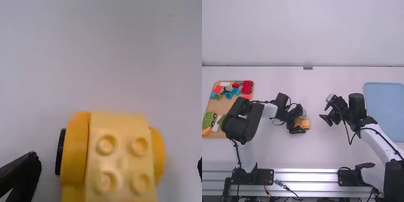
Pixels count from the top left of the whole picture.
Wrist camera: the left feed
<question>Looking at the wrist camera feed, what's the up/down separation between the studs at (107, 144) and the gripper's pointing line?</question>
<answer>2.1cm up</answer>
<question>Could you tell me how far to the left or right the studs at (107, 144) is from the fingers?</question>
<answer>0.5cm left</answer>
